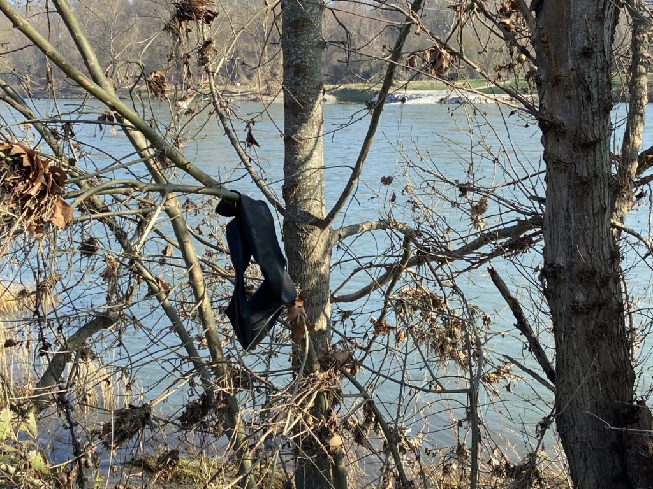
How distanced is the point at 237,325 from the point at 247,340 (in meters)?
0.08

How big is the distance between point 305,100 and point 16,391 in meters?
2.78

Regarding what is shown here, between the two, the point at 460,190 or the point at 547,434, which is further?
the point at 547,434

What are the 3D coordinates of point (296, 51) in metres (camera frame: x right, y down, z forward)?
(-0.15, -0.97, 3.48)

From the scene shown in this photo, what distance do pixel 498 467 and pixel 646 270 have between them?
18.6ft

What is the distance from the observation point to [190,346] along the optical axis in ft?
12.4

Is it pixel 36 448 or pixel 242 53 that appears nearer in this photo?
pixel 36 448

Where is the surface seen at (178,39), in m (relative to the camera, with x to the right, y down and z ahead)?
(-0.80, -1.10, 3.72)

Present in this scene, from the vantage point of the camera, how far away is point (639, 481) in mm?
3256

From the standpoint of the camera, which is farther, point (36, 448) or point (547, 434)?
point (547, 434)

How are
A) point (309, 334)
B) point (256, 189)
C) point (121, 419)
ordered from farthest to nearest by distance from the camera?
point (256, 189) → point (309, 334) → point (121, 419)

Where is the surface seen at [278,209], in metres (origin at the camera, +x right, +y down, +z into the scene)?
(-0.27, -0.20, 3.83)

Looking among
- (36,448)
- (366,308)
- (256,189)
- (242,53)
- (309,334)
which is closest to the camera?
(309,334)

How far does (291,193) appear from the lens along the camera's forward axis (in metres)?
3.57

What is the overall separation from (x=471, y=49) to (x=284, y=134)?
1.68m

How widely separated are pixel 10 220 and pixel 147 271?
1538 millimetres

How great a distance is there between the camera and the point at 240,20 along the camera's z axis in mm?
5375

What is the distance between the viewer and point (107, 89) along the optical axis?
3.42 meters

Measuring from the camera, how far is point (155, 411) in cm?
602

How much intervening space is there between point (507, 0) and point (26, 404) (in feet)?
11.7

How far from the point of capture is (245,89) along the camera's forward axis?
5.16 metres

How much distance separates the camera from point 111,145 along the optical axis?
10000 mm

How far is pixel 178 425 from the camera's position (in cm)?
308
